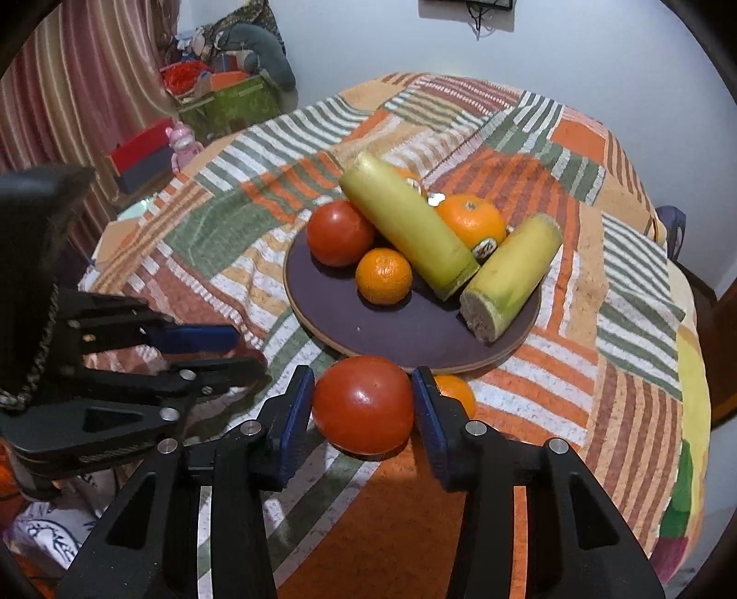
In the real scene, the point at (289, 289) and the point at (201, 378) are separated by 85 mm, point to point.
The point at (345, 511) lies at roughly 103 mm from the camera.
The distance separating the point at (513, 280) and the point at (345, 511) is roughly 153 mm.
